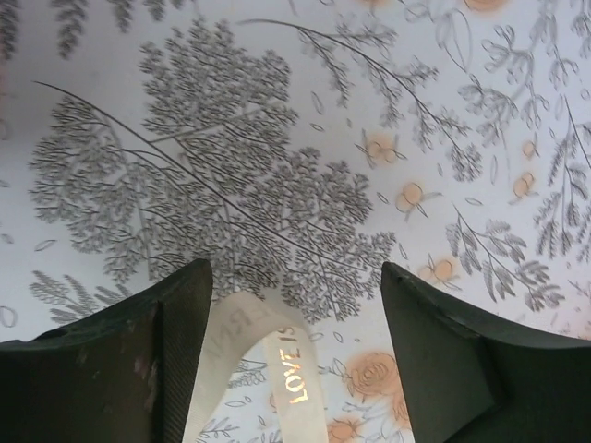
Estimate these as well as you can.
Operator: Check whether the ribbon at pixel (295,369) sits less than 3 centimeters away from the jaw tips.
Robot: No
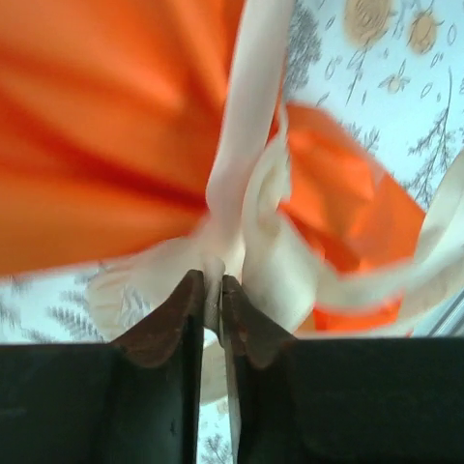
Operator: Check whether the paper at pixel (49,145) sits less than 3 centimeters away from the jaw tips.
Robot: No
